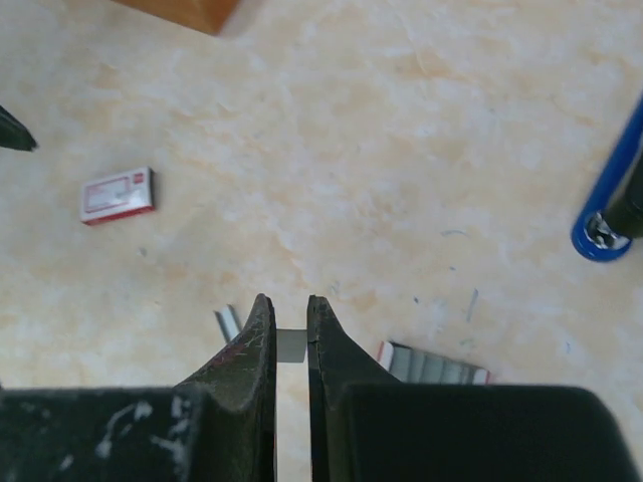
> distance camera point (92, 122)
17 in
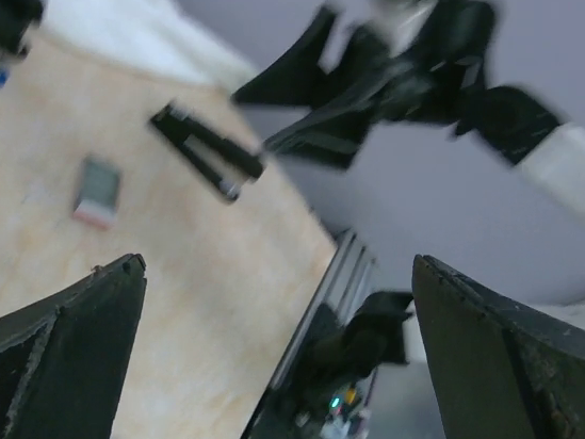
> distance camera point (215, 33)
30 in
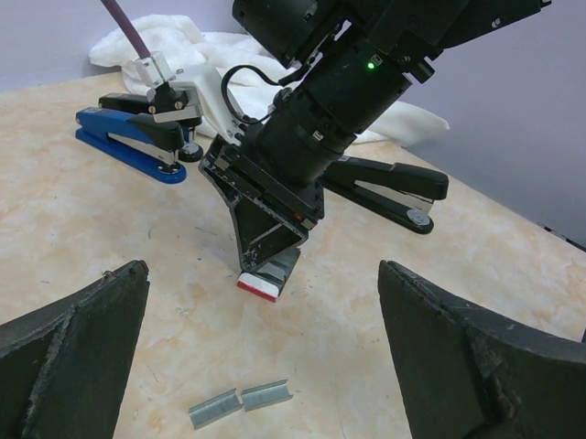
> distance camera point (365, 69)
10 in
